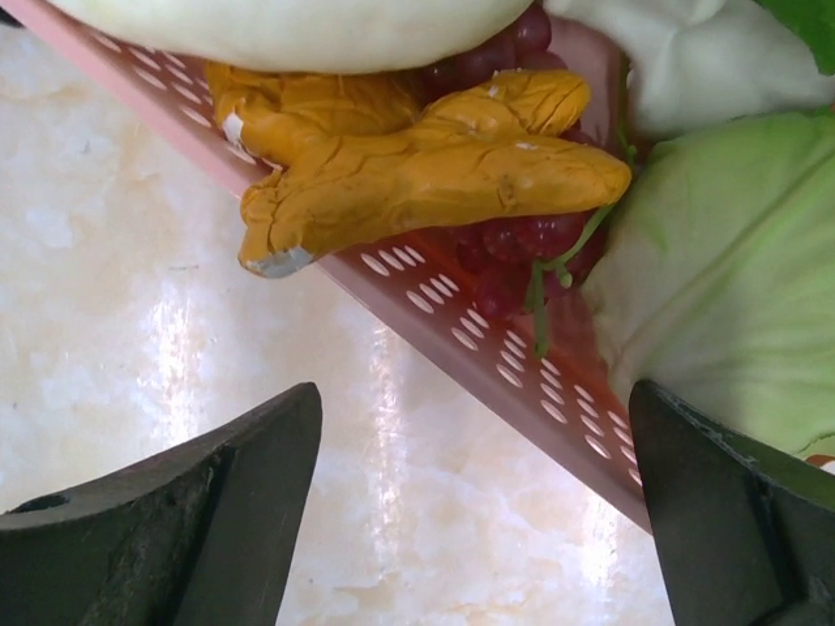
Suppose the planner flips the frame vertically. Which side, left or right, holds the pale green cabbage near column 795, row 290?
right

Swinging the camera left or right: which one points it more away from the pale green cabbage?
left

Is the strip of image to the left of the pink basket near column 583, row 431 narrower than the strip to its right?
no

